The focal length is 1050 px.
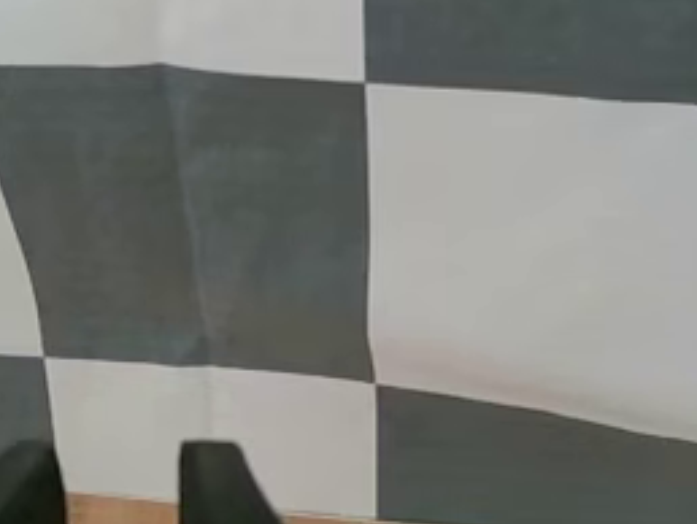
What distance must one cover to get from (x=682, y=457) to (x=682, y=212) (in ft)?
0.423

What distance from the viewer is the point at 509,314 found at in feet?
1.376

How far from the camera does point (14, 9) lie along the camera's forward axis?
37.3 centimetres

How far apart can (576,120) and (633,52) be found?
1.22 inches

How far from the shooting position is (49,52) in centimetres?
38.3

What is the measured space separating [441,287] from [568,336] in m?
0.052

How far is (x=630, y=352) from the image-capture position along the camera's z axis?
417mm

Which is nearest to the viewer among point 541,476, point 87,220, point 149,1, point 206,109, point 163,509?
point 149,1

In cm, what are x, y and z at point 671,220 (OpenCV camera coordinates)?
(11.0, -1.5, 37.5)

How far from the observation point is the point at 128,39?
37.5 cm

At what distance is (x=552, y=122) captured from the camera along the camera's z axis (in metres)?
0.361

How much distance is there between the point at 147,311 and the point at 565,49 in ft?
0.716

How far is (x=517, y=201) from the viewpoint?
1.263 ft

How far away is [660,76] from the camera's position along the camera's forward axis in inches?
13.45

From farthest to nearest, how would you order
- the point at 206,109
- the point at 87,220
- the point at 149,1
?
the point at 87,220, the point at 206,109, the point at 149,1

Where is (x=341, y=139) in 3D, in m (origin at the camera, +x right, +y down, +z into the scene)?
(-0.003, -0.045, 0.385)

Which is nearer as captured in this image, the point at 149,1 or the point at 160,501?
the point at 149,1

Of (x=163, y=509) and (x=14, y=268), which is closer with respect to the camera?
(x=14, y=268)

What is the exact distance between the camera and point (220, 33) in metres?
0.368

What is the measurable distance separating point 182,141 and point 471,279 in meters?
0.124

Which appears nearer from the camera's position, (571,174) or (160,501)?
(571,174)

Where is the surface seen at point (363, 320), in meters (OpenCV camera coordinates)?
(0.005, 0.024, 0.440)

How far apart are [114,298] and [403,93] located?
0.171m
